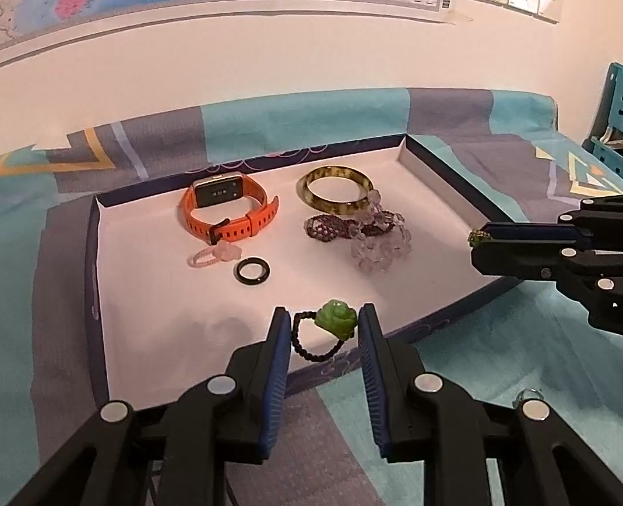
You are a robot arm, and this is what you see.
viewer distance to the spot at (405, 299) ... 23.1 cm
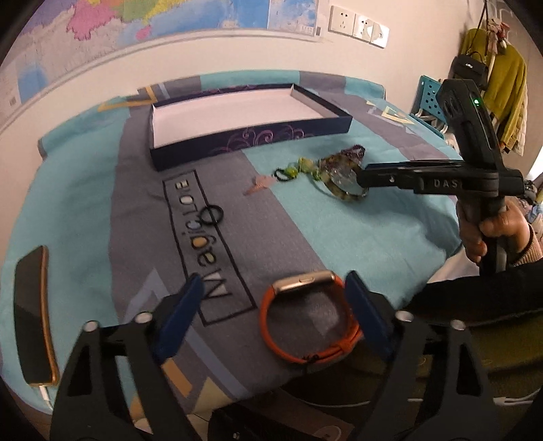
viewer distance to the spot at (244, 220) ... 18.0 cm
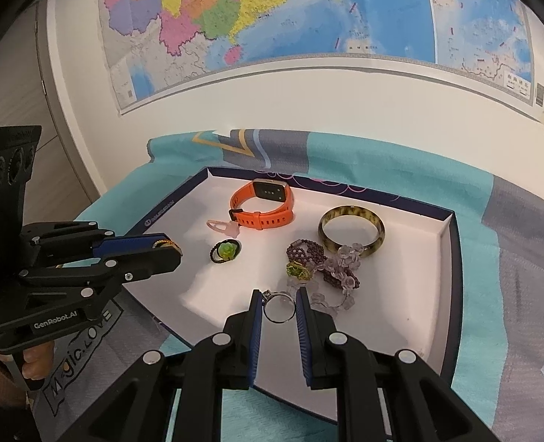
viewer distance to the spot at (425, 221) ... 17.9 cm
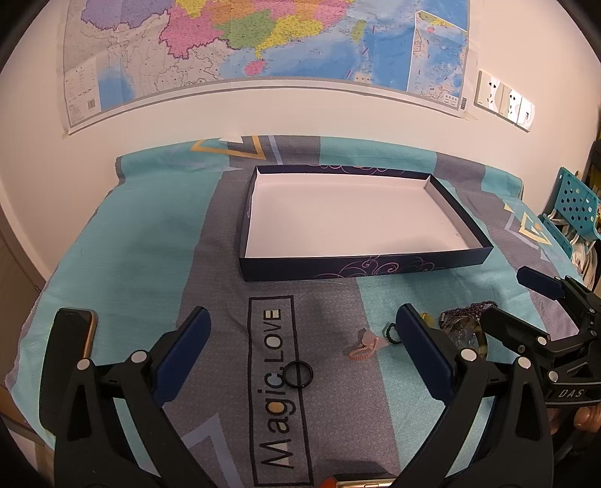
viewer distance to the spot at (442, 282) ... 21.7 cm
